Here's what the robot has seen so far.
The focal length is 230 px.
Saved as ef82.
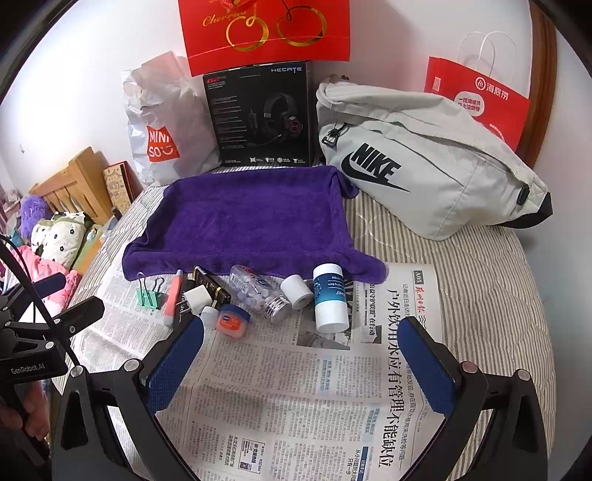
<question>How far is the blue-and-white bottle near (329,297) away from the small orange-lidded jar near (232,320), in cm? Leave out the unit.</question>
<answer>11.2</answer>
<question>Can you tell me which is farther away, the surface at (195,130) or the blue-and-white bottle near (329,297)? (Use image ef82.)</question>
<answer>surface at (195,130)</answer>
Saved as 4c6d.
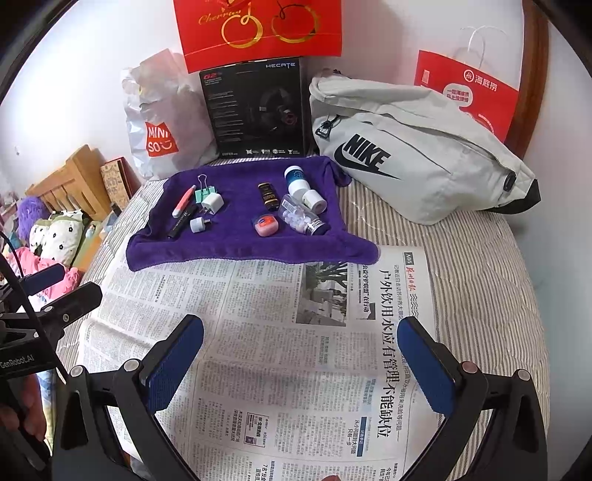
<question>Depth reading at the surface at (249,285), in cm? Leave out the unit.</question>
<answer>29.6</answer>
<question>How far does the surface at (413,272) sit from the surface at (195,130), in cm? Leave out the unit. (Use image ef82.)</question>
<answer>47.6</answer>
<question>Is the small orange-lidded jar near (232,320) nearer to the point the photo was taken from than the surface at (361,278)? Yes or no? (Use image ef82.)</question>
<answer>yes</answer>
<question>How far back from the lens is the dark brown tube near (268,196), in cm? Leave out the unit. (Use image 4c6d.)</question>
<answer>37.9</answer>
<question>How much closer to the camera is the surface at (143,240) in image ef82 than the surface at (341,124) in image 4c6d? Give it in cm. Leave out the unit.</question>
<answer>6.4</answer>
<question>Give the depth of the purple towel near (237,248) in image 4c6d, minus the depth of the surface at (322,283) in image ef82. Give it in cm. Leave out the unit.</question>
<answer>5.0</answer>
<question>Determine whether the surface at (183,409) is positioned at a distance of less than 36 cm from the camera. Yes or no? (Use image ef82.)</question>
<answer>yes</answer>
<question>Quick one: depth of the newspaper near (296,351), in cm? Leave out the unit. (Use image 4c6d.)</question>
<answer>23.7</answer>
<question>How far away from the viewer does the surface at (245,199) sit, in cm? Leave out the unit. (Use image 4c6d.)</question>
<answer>39.6</answer>
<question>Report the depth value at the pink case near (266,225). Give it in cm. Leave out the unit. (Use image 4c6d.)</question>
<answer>32.8</answer>
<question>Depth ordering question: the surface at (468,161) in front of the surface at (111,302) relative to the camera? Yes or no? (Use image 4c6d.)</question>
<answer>yes</answer>
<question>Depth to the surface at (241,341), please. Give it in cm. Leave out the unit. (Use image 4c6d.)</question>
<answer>24.9</answer>
